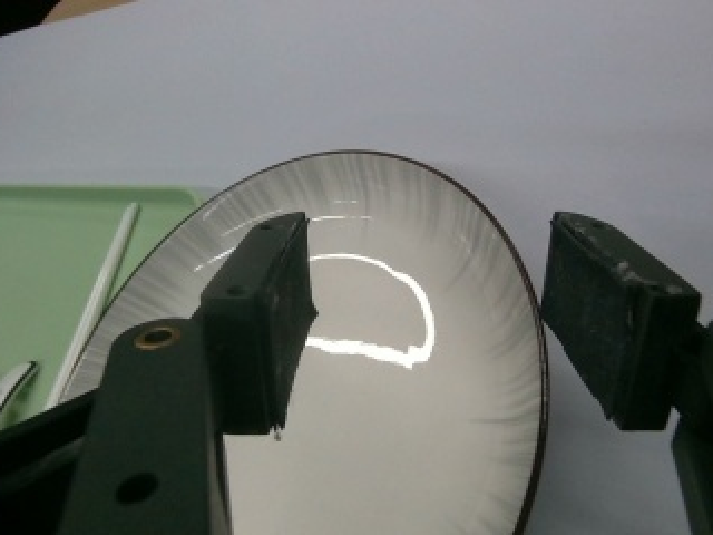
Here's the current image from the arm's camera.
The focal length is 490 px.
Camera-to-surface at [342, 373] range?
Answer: 6.9 inches
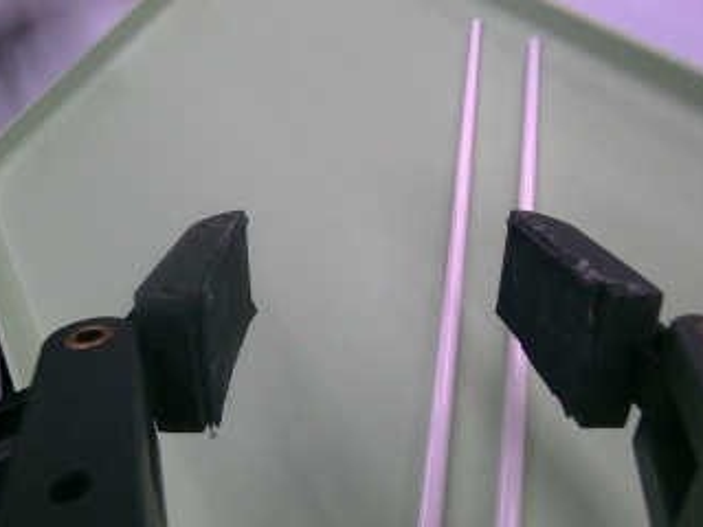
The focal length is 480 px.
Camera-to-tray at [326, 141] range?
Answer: 8.2 inches
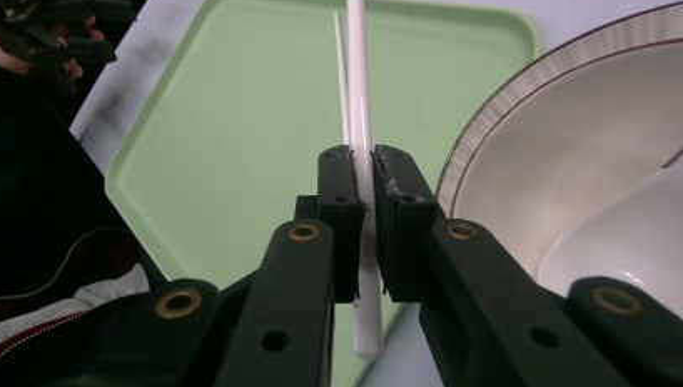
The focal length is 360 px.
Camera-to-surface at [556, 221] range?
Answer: 5.4 inches
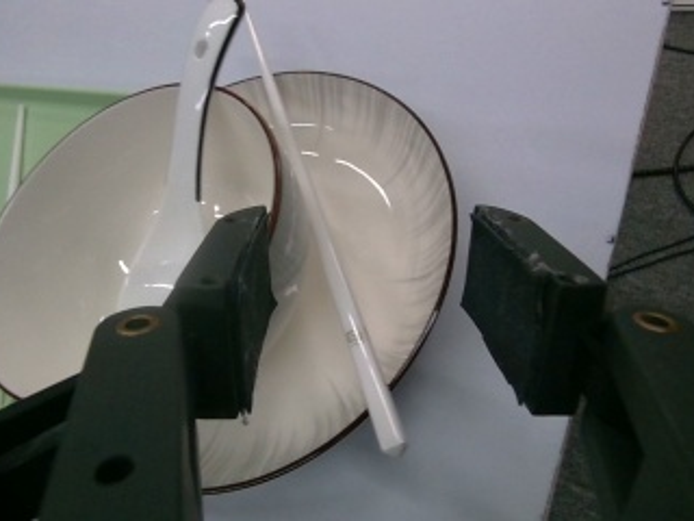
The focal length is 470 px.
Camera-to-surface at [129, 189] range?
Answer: 7.5 inches
